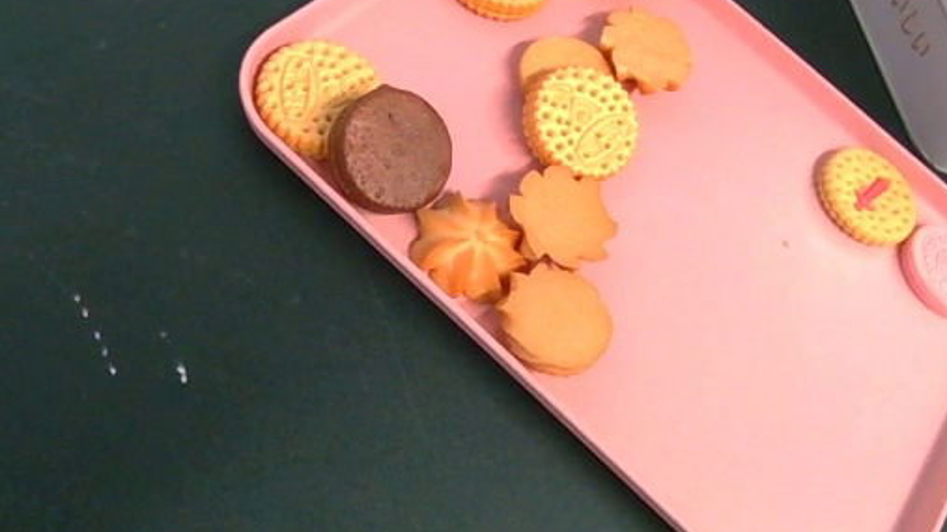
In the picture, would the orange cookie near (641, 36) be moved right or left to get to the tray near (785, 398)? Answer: Right.
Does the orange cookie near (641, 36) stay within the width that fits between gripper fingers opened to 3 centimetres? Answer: No.
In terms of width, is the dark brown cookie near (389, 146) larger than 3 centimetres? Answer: Yes.
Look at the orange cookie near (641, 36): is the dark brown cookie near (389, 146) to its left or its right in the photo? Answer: Left.
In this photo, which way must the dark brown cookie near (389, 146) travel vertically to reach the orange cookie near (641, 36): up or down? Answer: Up.
